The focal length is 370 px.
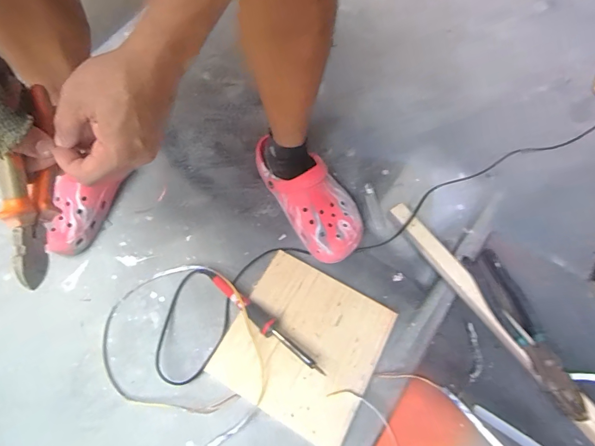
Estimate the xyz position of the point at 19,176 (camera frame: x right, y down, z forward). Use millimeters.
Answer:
(-235, -40, 289)

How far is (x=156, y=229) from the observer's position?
0.62m

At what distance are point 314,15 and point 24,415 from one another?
64.7 cm

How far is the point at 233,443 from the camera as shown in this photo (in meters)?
0.50

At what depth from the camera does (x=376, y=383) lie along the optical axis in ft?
1.79

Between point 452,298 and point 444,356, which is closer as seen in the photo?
point 444,356

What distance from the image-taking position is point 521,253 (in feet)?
2.19

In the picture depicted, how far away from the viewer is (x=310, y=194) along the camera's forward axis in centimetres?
61.0

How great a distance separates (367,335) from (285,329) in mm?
122

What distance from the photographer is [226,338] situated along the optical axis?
0.54 m

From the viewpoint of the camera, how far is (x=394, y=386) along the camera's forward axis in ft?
1.79

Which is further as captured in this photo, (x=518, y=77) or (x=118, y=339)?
(x=518, y=77)

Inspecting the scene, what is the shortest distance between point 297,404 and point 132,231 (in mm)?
387

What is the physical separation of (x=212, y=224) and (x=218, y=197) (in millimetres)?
58

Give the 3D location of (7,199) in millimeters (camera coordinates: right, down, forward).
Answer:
(-244, -20, 287)

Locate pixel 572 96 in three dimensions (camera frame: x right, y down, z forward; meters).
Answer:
(0.573, -0.266, 0.846)

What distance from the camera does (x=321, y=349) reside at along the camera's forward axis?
1.799 ft

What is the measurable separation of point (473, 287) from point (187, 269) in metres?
0.45

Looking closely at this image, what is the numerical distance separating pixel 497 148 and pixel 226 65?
0.58 metres

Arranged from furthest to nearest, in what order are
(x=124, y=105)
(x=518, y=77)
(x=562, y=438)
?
(x=518, y=77) → (x=562, y=438) → (x=124, y=105)

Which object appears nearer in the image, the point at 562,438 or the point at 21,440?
the point at 21,440

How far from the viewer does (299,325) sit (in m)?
0.56

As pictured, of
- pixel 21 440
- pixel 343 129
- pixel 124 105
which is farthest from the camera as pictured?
pixel 343 129
